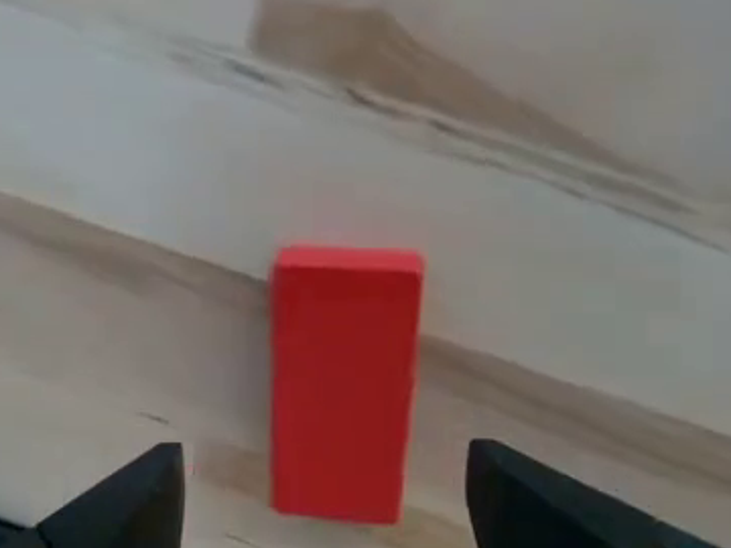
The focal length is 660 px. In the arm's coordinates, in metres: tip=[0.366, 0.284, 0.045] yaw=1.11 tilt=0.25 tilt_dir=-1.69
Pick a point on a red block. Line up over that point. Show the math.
Red block: pixel (344, 384)
Where the gripper would land: (355, 383)
Error right in the picture ≈ -0.002 m
Error up in the picture ≈ -0.001 m
Picture right, in the arm's axes = (cos(yaw), sin(yaw)) = (cos(1.11), sin(1.11)) = (0.445, 0.896)
Picture up, in the arm's axes = (-sin(yaw), cos(yaw)) = (-0.896, 0.445)
Move = error right × picture right + error up × picture up = -0.002 × (0.445, 0.896) + (-0.001) × (-0.896, 0.445) = (0.000, -0.002) m
New position = tip + move = (0.366, 0.284) + (0.000, -0.002) = (0.366, 0.282) m
Distance to move = √(0.000² + (-0.002)²) = 0.002 m
Lined up before the move (within 0.02 m)? 0.002 < 0.02, so yes
